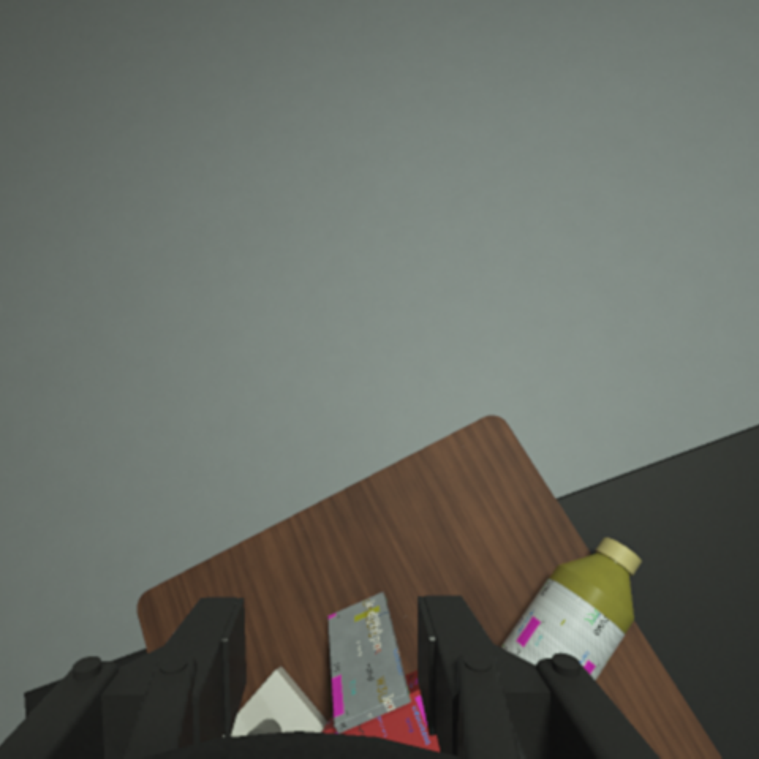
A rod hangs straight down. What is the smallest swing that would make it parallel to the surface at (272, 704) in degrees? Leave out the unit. 90
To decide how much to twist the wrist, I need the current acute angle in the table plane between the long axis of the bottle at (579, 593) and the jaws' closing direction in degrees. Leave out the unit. 50
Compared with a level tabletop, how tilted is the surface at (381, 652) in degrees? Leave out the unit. 55
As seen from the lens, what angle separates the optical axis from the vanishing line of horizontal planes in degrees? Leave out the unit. 69
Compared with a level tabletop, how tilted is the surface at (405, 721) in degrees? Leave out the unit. 0
